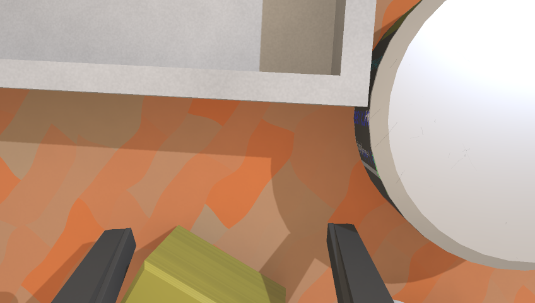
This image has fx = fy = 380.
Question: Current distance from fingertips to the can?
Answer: 7.6 cm.

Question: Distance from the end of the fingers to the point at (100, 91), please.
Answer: 6.0 cm.

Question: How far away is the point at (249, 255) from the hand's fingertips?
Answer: 2.0 cm.

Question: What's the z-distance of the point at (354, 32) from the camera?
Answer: 10.3 cm.

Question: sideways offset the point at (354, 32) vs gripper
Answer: Right 3.6 cm.

